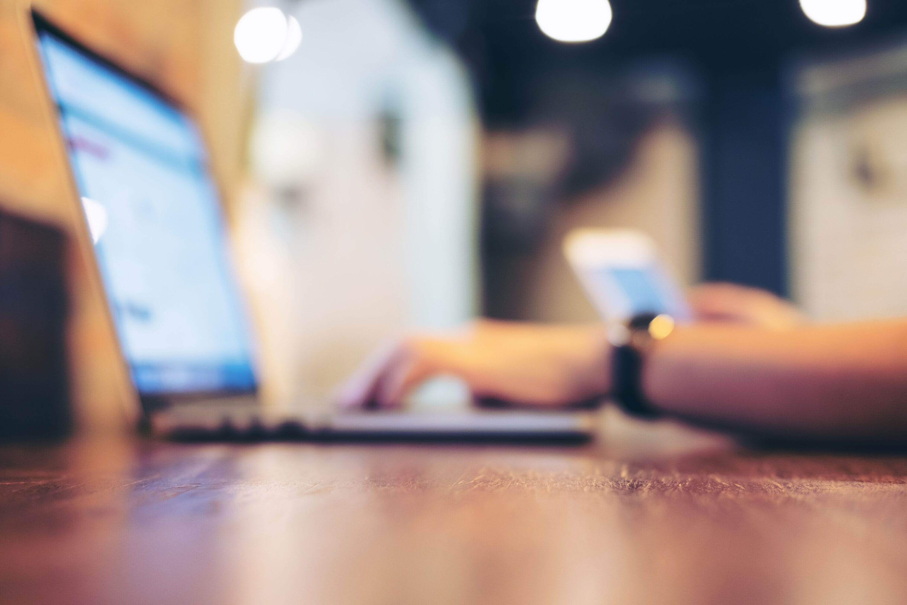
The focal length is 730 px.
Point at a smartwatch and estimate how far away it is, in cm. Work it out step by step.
Position in the image: (633, 360)
Endpoints: (627, 413), (643, 313)
Size in pixels = √((643 - 627)² + (413 - 313)²) = 101 px
Physical size ≈ 5.8 cm
Distance = focal length · physical size / size in pixels = 730 · 5.8 / 101 = 41.9 cm
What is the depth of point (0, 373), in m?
0.399
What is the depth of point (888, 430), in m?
0.323
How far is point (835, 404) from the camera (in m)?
0.334
